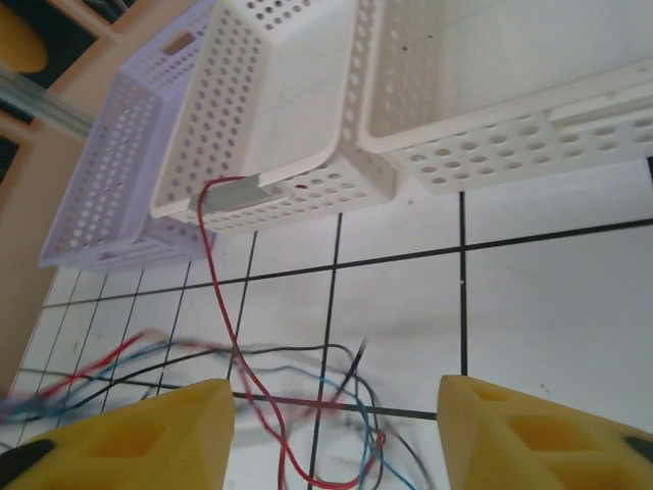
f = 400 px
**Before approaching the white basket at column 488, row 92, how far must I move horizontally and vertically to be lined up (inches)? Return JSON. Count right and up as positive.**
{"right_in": 4.4, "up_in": 1.8}

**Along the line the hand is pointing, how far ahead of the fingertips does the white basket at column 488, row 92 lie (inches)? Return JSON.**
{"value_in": 9.2}

